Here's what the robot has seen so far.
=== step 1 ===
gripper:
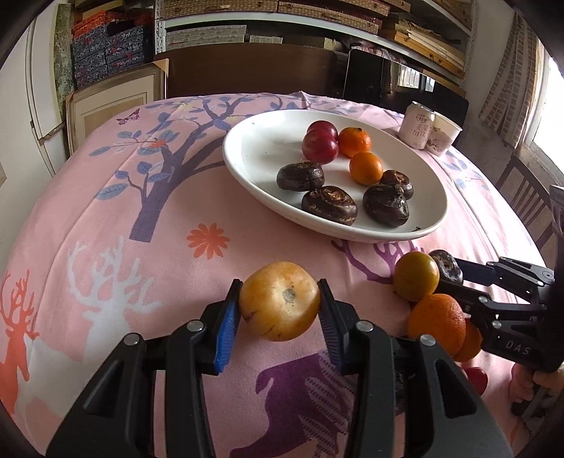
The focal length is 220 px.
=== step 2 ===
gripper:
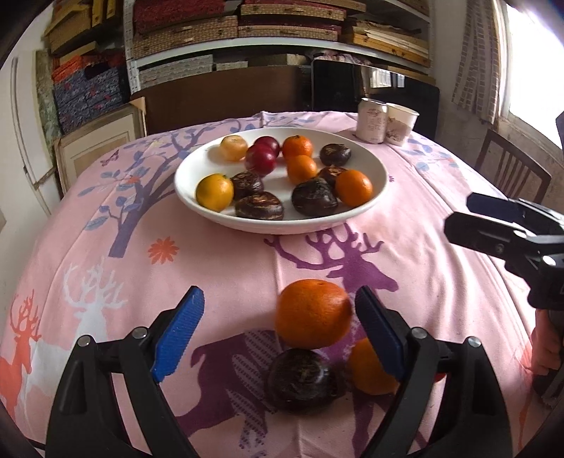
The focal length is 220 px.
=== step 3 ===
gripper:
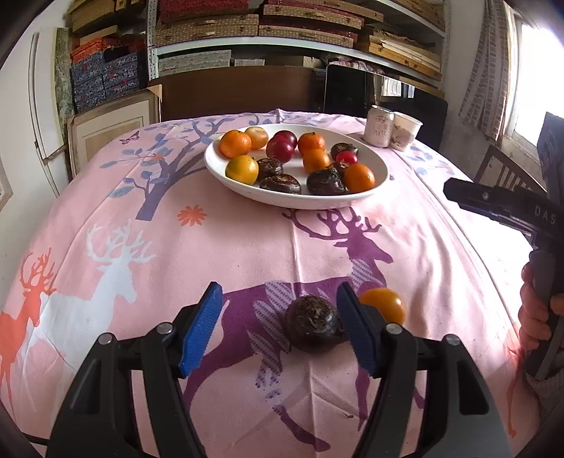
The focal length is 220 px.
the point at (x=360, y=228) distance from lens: 22.4 cm
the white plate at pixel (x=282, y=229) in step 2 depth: 16.5 cm
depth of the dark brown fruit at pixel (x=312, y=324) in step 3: 12.3 cm
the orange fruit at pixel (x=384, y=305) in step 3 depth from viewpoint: 12.3 cm
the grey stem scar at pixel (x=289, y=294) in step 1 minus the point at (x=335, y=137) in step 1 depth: -14.4 cm
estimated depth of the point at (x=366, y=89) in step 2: 92.5 cm
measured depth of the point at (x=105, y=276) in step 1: 12.5 cm
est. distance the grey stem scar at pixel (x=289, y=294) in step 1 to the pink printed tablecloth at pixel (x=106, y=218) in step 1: 18.7 cm
